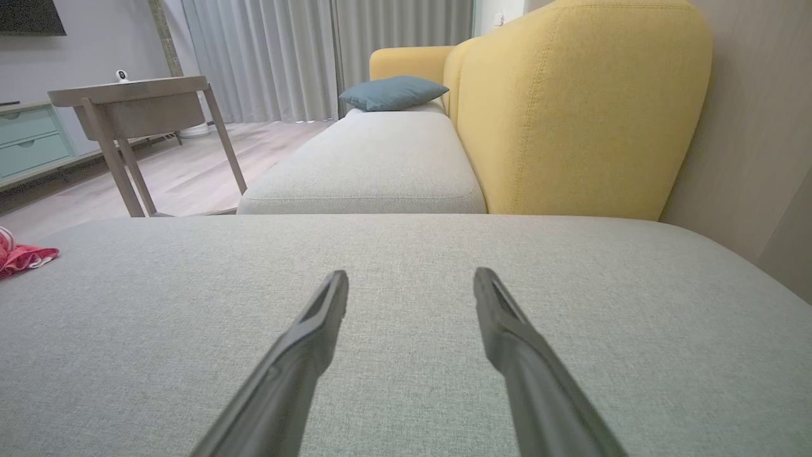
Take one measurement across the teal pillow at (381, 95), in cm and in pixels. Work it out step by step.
Physical size ≈ 54.4 cm
Opposite edges: (347, 102), (441, 85)
Size in pixels = sqrt((441 - 347)^2 + (102 - 85)^2) = 96 px
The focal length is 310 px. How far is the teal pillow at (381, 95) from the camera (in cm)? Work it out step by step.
Depth = focal length * physical size / size in pixels = 310 * 54.4 / 96 = 175.7 cm
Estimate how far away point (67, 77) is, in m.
2.128
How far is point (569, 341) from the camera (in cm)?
25.3
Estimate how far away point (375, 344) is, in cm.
25.2
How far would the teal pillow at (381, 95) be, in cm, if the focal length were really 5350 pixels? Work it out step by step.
Depth = focal length * physical size / size in pixels = 5350 * 54.4 / 96 = 3031.7 cm
